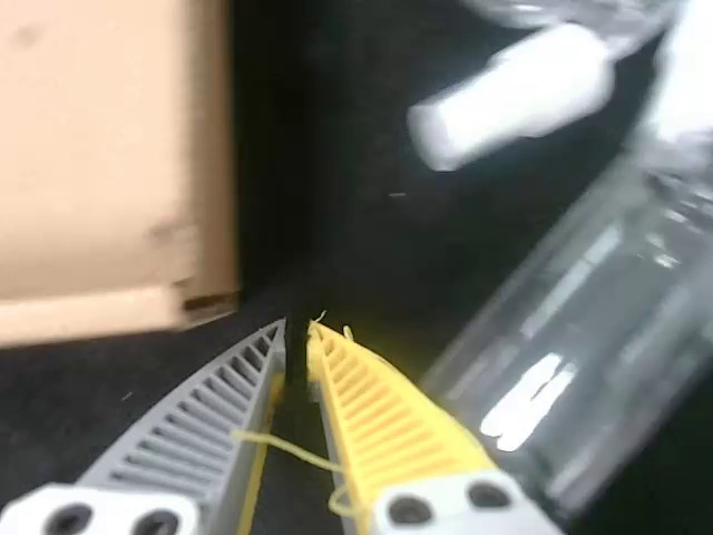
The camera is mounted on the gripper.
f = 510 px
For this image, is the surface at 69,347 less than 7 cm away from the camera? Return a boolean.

false

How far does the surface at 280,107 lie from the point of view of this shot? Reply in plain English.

The estimated depth of the surface at 280,107 from the camera is 14.3 cm.

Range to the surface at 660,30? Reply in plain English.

From the viewpoint of this photo, the surface at 660,30 is 13.9 cm away.

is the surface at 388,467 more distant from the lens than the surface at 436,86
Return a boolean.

false

